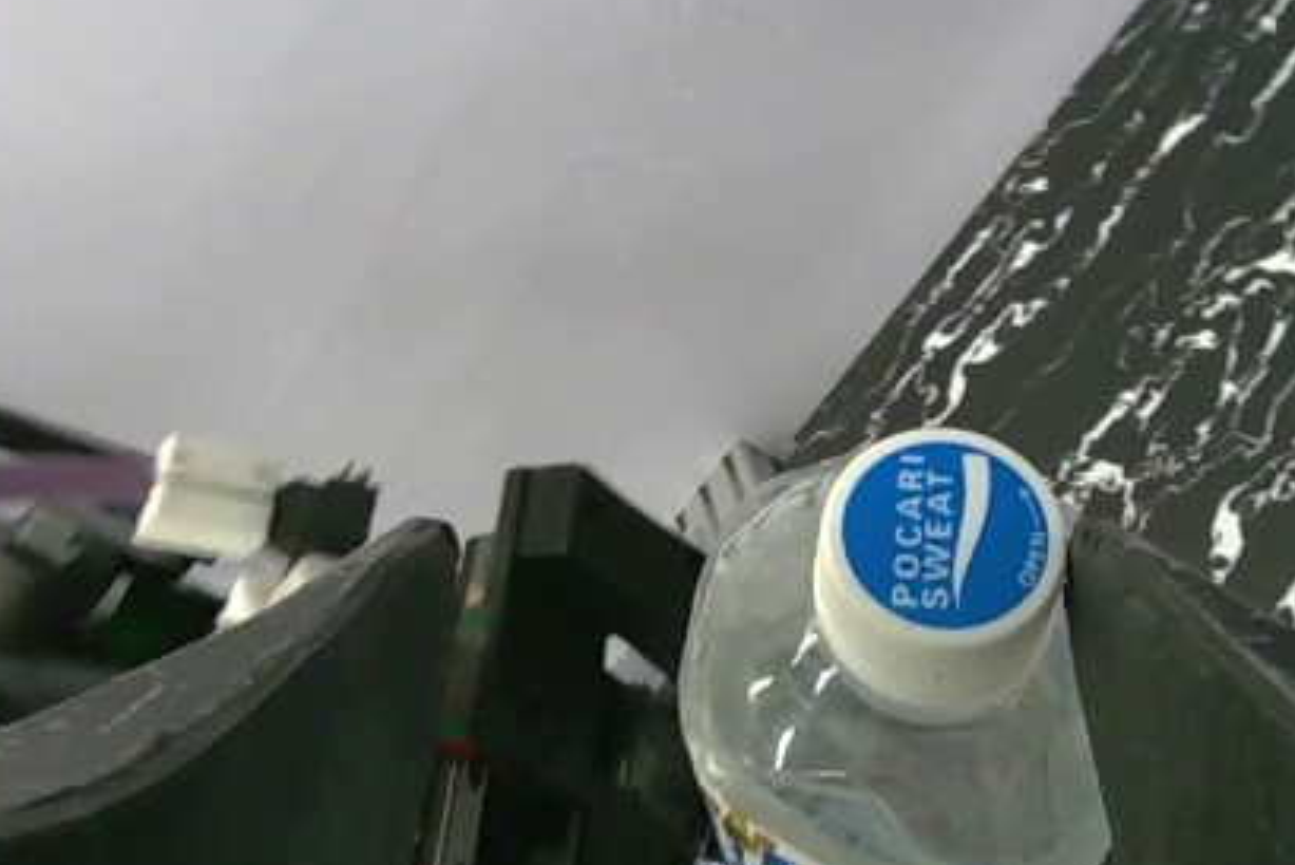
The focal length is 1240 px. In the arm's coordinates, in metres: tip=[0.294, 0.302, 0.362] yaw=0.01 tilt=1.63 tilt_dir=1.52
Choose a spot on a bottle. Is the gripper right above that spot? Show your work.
Bottle: pixel (878, 695)
Spot straight below the gripper: (825, 585)
Offset right in the picture ≈ -0.004 m
Offset up in the picture ≈ -0.008 m
Picture right, in the arm's axes = (cos(yaw), sin(yaw)) = (cos(0.01), sin(0.01)) = (1.000, 0.010)
Picture up, in the arm's axes = (-sin(yaw), cos(yaw)) = (-0.010, 1.000)
Move = offset right × picture right + offset up × picture up = -0.004 × (1.000, 0.010) + (-0.008) × (-0.010, 1.000) = (-0.004, -0.008) m
Goal = tip + move = (0.294, 0.302) + (-0.004, -0.008) = (0.290, 0.294) m
Length of the move = √((-0.004)² + (-0.008)²) = 0.009 m
Lined up (within 0.02 m)? 0.009 < 0.02, so yes
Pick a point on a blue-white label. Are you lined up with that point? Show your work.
Blue-white label: pixel (941, 524)
Spot straight below the gripper: (825, 585)
Offset right in the picture ≈ 0.018 m
Offset up in the picture ≈ 0.000 m
Picture right, in the arm's axes = (cos(yaw), sin(yaw)) = (cos(0.01), sin(0.01)) = (1.000, 0.010)
Picture up, in the arm's axes = (-sin(yaw), cos(yaw)) = (-0.010, 1.000)
Move = offset right × picture right + offset up × picture up = 0.018 × (1.000, 0.010) + 0.000 × (-0.010, 1.000) = (0.018, 0.000) m
Goal = tip + move = (0.294, 0.302) + (0.018, 0.000) = (0.312, 0.302) m
Length of the move = √(0.018² + 0.000²) = 0.018 m
Lined up (within 0.02 m)? 0.018 < 0.02, so yes
